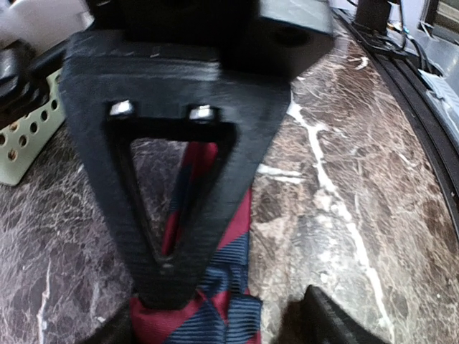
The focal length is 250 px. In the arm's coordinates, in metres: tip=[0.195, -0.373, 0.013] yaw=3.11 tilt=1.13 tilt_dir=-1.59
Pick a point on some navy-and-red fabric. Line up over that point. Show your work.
Navy-and-red fabric: at (222, 314)
Going straight down, the gripper lands at: (229, 303)
Error right in the picture ≈ -0.002 m
Error up in the picture ≈ -0.008 m
Picture right, in the arm's axes = (cos(yaw), sin(yaw)) = (cos(3.11), sin(3.11)) = (-1.000, 0.032)
Picture up, in the arm's axes = (-sin(yaw), cos(yaw)) = (-0.032, -1.000)
Move = error right · picture right + error up · picture up = -0.002 · (-1.000, 0.032) + (-0.008) · (-0.032, -1.000) = (0.002, 0.008) m
Target = tip + move = (0.195, -0.373) + (0.002, 0.008) = (0.197, -0.365) m
Distance to move = √(0.002² + 0.008²) = 0.008 m
Lined up before moving (within 0.02 m)? 0.008 < 0.02, so yes
